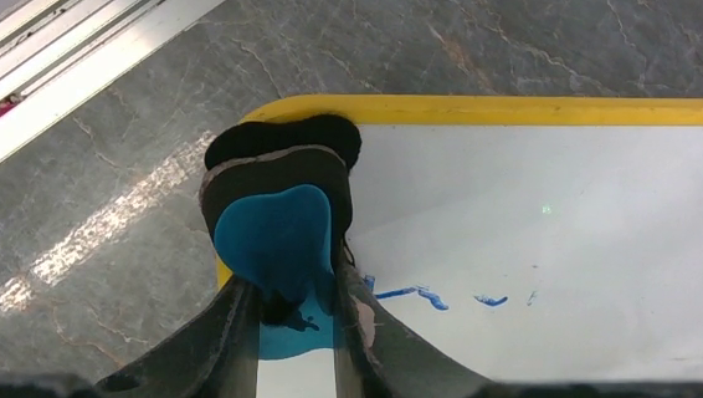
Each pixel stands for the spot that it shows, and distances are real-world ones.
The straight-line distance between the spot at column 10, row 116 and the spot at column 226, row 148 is twenty-five centimetres.
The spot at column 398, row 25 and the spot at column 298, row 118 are twenty-two centimetres apart.
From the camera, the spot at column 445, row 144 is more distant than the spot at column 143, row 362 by seven centimetres.
